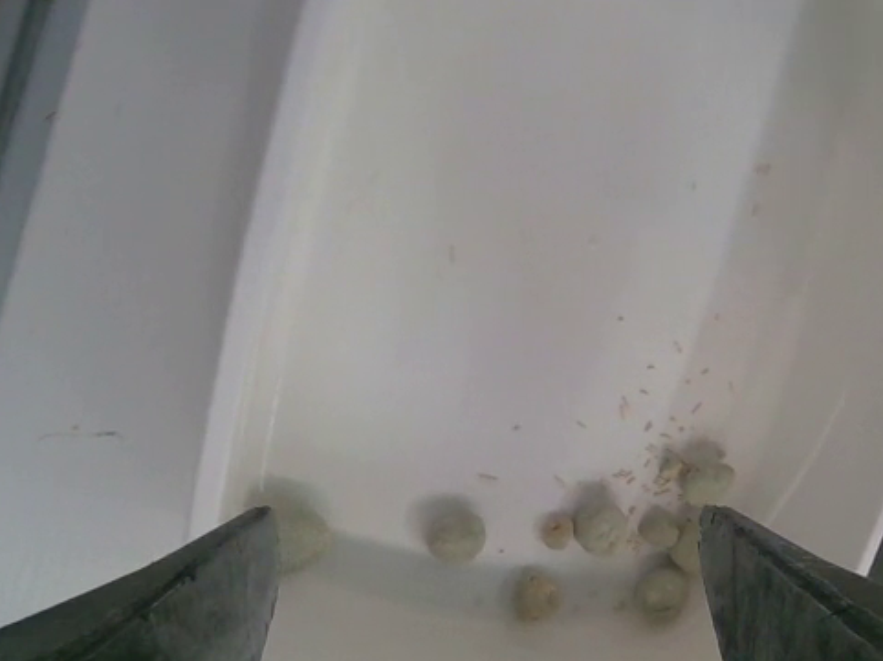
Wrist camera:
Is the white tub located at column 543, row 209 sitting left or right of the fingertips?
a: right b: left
a: right
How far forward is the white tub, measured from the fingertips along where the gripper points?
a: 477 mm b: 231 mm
b: 231 mm
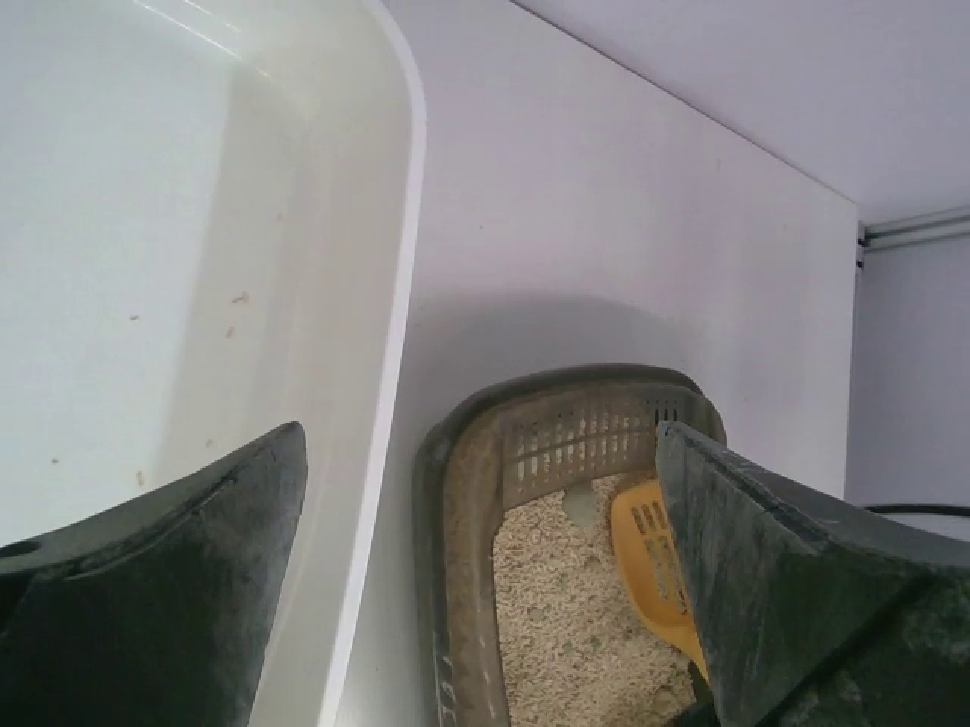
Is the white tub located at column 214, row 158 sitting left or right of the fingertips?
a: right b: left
b: left
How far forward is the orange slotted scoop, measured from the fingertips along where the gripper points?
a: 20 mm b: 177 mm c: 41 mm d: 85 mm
d: 85 mm
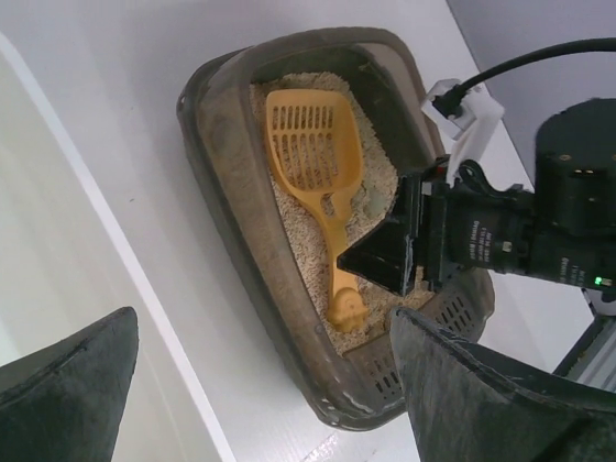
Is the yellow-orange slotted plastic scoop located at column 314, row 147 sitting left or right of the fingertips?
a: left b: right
b: right
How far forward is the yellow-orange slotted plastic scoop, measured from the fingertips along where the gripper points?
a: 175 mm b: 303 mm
b: 303 mm
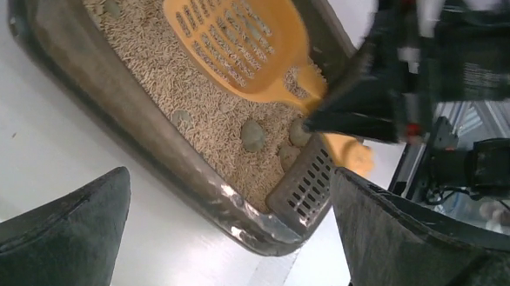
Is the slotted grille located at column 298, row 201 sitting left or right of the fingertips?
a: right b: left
a: right
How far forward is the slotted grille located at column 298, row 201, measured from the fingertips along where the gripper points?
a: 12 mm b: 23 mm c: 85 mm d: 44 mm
c: 85 mm
